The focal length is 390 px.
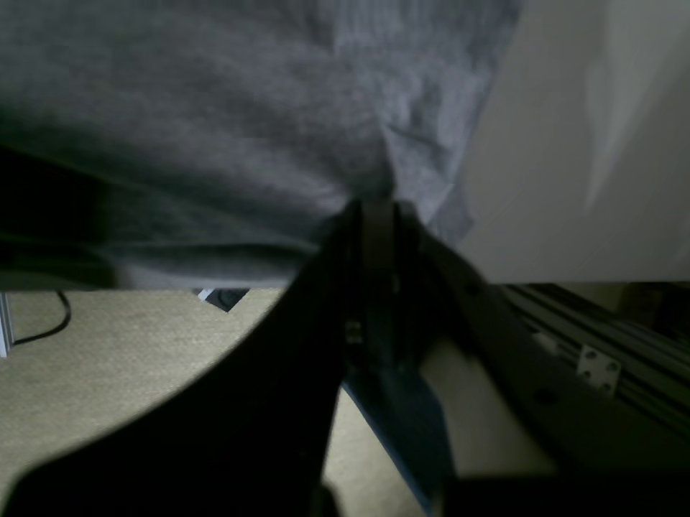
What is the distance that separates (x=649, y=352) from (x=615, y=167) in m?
0.30

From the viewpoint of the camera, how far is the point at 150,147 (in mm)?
143

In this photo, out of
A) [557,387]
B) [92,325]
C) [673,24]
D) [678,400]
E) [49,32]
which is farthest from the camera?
[92,325]

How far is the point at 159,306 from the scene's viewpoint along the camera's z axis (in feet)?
3.08

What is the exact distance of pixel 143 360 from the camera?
3.172ft

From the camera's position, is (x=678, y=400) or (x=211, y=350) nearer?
(x=678, y=400)

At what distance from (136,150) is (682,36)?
356 millimetres

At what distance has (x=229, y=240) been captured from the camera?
16.7 centimetres

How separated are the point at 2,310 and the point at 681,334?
7.489 feet

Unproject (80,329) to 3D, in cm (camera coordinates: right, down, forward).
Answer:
(-54.8, 15.0, 89.3)

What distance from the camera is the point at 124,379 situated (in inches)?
38.00

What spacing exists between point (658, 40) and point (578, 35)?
8.4cm

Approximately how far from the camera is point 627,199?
0.30 m

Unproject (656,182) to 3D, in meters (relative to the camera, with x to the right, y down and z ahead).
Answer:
(0.267, -0.065, 0.308)

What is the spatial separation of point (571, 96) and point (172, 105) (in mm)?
232

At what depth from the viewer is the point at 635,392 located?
1.479 feet

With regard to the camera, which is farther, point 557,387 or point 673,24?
point 673,24

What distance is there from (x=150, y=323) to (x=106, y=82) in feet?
2.97

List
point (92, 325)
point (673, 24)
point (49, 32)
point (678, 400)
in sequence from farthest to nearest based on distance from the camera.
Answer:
point (92, 325) → point (678, 400) → point (673, 24) → point (49, 32)

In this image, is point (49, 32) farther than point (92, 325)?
No

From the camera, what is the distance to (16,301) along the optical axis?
2.726ft

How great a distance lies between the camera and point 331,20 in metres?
0.16

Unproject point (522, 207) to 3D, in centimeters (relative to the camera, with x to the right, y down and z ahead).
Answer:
(12.1, -3.5, 25.5)
